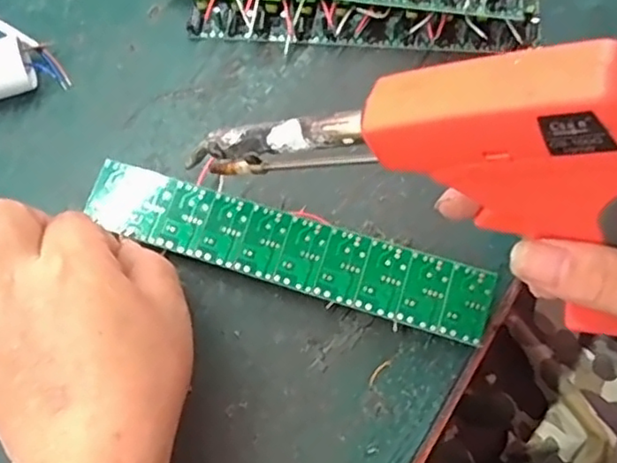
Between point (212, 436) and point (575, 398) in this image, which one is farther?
point (575, 398)

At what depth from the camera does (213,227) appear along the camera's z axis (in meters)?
0.32

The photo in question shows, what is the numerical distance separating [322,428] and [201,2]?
0.25m

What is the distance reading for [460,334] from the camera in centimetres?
30.1

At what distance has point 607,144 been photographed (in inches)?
7.27

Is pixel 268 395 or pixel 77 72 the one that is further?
pixel 77 72

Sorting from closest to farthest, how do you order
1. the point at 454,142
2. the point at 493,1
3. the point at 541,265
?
1. the point at 454,142
2. the point at 541,265
3. the point at 493,1

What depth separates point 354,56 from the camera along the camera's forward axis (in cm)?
37.2

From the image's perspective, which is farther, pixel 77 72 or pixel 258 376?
pixel 77 72

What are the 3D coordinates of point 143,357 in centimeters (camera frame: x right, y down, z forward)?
(-6.4, 4.8, 24.5)

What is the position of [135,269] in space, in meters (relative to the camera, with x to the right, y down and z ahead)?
(-0.077, 0.017, 0.282)

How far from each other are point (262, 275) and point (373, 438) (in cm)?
9.3

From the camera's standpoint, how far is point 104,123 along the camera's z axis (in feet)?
1.18

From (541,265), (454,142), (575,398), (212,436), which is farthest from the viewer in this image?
(575,398)

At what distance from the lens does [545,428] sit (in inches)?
16.86

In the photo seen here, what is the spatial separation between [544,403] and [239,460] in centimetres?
24.3

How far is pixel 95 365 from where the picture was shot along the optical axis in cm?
23.4

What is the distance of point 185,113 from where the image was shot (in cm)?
35.7

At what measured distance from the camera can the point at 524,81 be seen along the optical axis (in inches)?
7.37

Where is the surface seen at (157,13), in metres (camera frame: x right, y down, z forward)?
(-0.091, -0.132, 0.379)

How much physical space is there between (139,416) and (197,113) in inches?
7.12

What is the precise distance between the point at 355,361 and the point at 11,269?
0.530 feet

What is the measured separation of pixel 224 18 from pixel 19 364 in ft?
0.74
